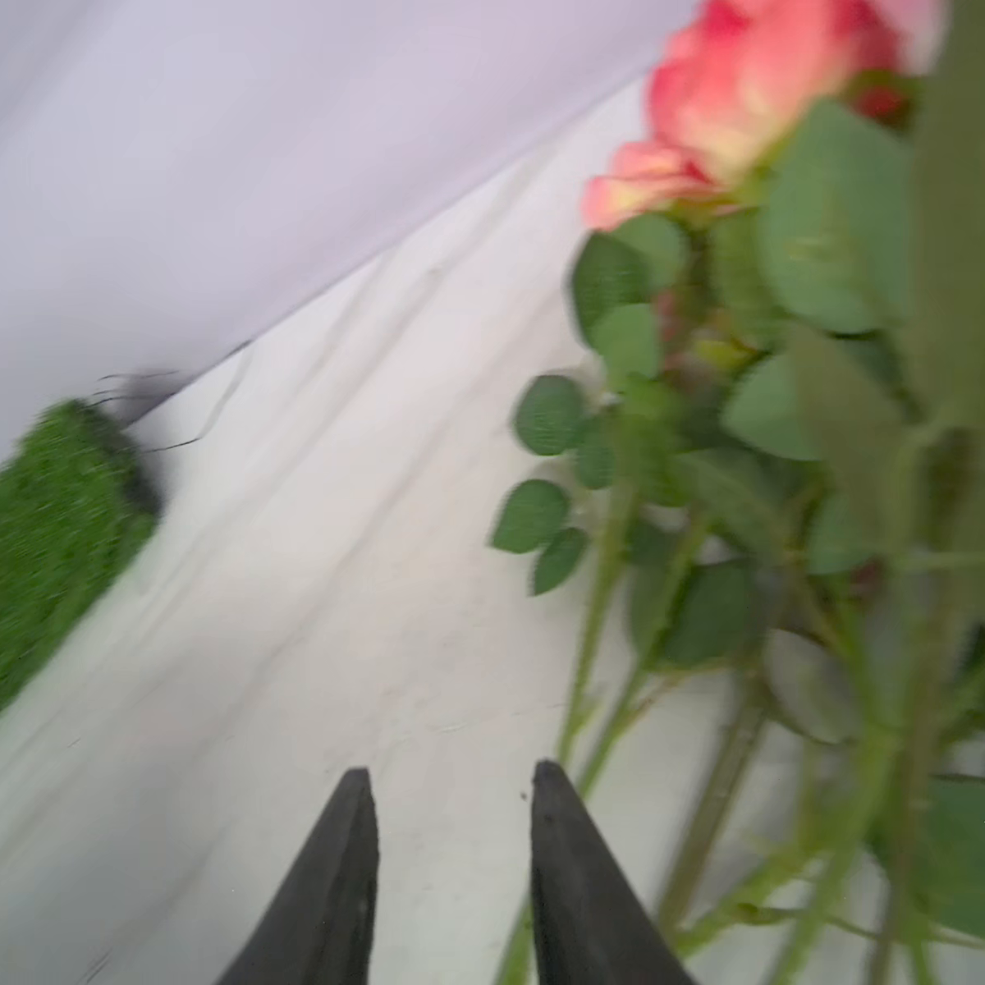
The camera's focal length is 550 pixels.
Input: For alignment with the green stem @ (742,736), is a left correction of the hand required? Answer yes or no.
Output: No.
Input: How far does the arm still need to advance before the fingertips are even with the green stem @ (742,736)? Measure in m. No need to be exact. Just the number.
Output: 0.07
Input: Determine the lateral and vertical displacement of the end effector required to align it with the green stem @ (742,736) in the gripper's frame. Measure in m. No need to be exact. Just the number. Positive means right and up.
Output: 0.10, -0.07
